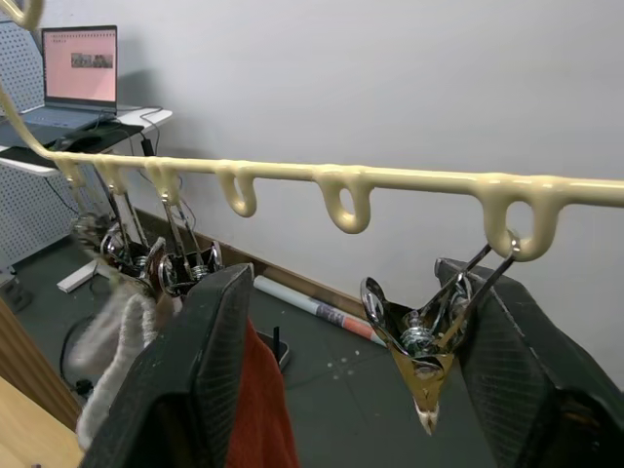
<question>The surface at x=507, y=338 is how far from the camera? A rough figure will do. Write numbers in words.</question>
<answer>seven centimetres</answer>
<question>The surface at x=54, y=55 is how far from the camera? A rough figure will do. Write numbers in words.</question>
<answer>one hundred fourteen centimetres</answer>
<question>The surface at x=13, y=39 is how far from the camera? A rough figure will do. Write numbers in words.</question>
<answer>one hundred twenty-six centimetres</answer>
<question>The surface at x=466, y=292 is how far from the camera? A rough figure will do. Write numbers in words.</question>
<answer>eight centimetres</answer>
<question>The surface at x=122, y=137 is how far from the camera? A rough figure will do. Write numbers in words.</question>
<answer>ninety-five centimetres</answer>
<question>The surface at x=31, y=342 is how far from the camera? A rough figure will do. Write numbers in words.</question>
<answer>forty-nine centimetres</answer>
